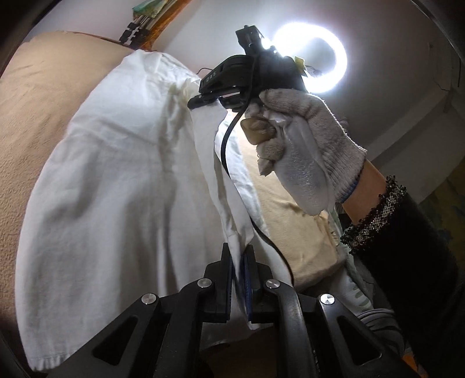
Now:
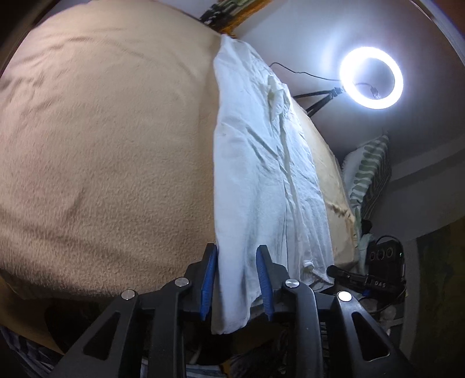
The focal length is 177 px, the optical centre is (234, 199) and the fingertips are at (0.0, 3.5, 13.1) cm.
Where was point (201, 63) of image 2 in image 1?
[93, 77]
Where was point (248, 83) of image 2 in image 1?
[142, 82]
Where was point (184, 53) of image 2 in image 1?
[75, 73]
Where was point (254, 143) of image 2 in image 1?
[110, 135]
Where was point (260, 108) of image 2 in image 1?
[147, 101]
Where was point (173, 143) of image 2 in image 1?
[20, 155]
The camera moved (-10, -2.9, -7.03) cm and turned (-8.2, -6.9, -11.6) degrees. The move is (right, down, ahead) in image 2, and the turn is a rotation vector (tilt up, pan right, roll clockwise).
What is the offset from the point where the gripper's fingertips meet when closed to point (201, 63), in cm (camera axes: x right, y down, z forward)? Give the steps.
Same point in image 1: (93, 77)
Lens distortion: too large to triangulate
Estimated depth: about 20.7 cm
Right of the camera: about -4.9 cm
Down from the camera: about -20.6 cm
From the fingertips = (right, down, depth) - fingertips = (-4.9, -20.6, 20.7) - (0.0, 3.5, 13.1) = (-4.9, -24.1, 7.6) cm
Is that point where the fingertips would close? no
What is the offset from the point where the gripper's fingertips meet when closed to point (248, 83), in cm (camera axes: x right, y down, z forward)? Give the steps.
Same point in image 1: (142, 82)
Lens distortion: too large to triangulate
Estimated depth: about 25.1 cm
Right of the camera: about 2.4 cm
Down from the camera: about -19.6 cm
From the fingertips = (right, down, depth) - fingertips = (2.4, -19.6, 25.1) - (0.0, 3.5, 13.1) = (2.4, -23.1, 12.0) cm
Is that point where the fingertips would close? no
